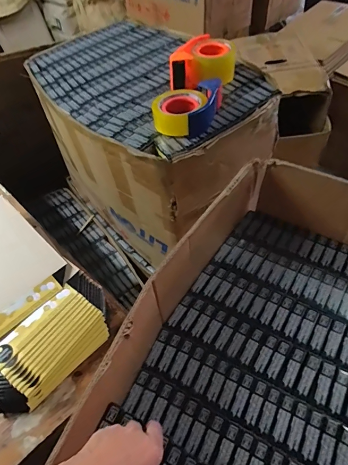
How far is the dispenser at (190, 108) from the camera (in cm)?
67.0
